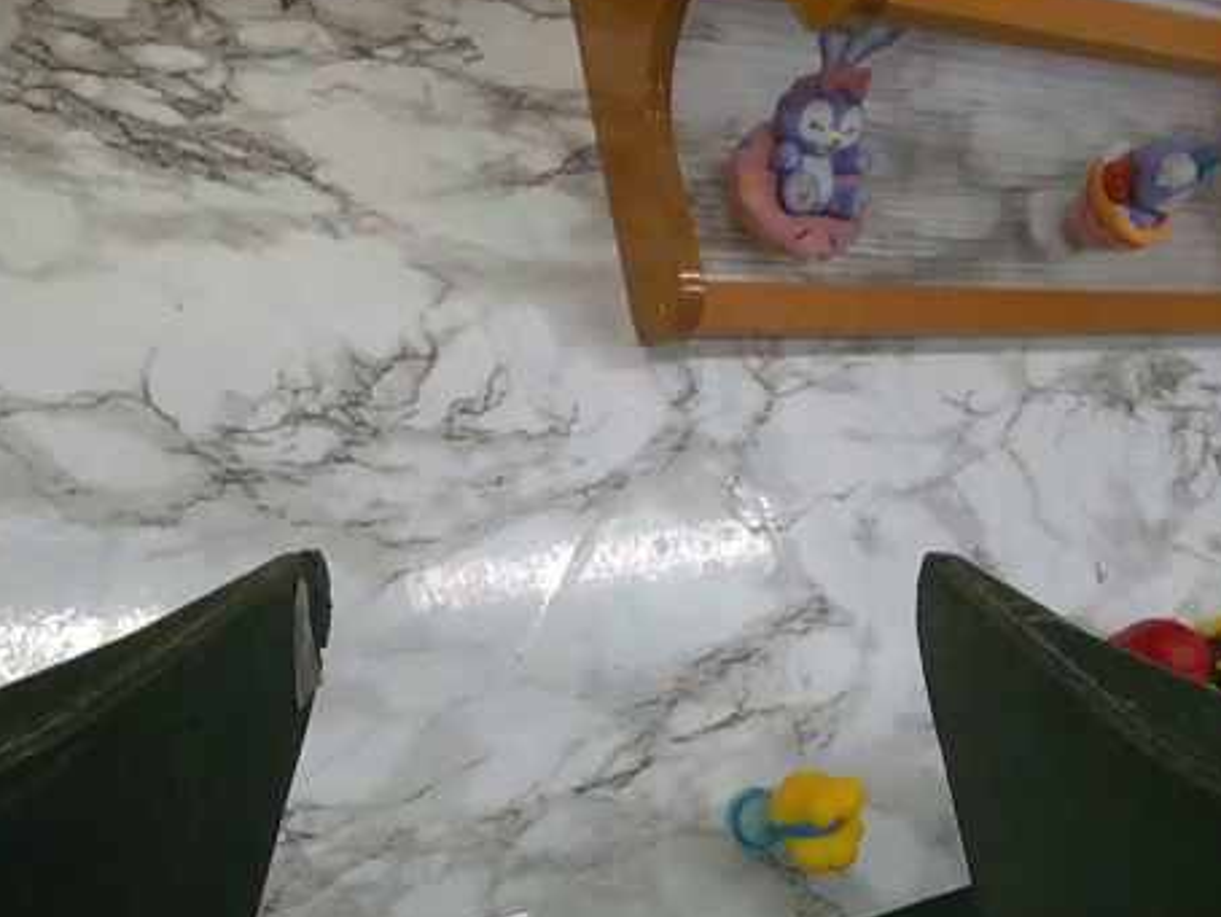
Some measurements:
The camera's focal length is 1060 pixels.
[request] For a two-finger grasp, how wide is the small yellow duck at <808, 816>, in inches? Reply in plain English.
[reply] The real-world width of the small yellow duck at <808, 816> is close to 1.1 inches.
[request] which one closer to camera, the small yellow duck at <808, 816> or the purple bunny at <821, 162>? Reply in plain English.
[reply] In the comparison between the small yellow duck at <808, 816> and the purple bunny at <821, 162>, the closer to the camera is the small yellow duck.
